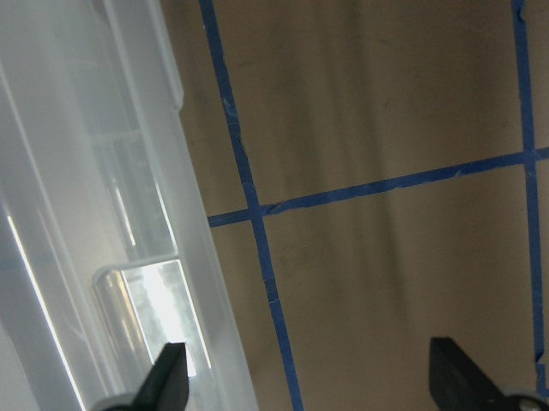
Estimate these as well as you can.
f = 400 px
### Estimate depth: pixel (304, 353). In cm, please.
36.9 centimeters.

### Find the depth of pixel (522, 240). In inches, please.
Around 13.8 inches.

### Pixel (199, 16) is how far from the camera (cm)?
Depth: 30.2 centimeters.

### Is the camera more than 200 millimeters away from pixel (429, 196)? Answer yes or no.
yes

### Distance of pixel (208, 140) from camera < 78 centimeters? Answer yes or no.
yes

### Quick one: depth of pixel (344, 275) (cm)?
Approximately 35.3 centimeters.

